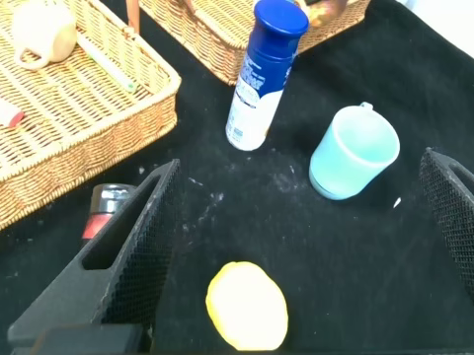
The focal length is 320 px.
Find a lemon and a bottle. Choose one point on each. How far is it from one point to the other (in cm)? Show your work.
Lemon: at (246, 305), depth ≈ 25.7 cm
Bottle: at (280, 26), depth ≈ 26.3 cm
Gap in the image plane ≈ 23.0 cm
Depth gap = 26.3 - 25.7 = 0.6 cm
Straight-line distance = √(gap in the image plane² + depth gap²) = √(23.0² + 0.6²) = 23.0 cm
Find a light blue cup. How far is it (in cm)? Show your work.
Pixel: (371, 134)
Edges: (314, 187), (383, 118)
Apparent size = √((383 - 314)² + (187 - 118)²) = 98 px
Actual size ≈ 11.3 cm
Depth = focal length · actual size / apparent size = 320 · 11.3 / 98 = 36.9 cm
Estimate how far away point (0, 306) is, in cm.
25.3
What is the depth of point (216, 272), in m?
0.313
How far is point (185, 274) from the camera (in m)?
0.304
